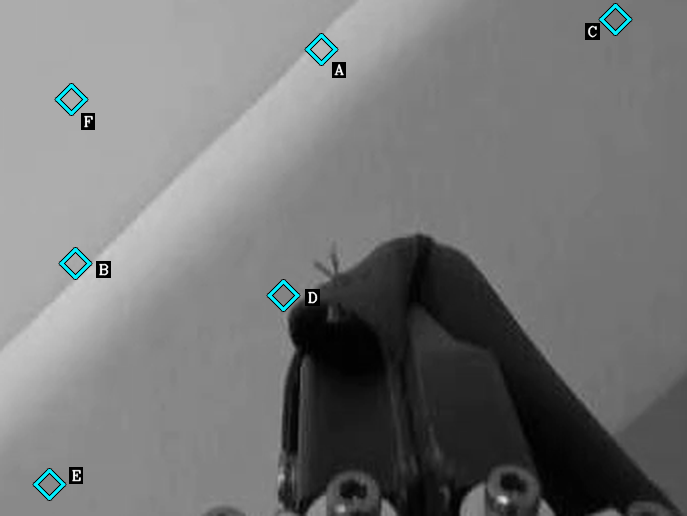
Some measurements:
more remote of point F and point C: point F
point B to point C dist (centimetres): 53.3
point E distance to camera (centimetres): 58.5
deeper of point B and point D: point B
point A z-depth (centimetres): 58.8
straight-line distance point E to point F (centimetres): 27.6
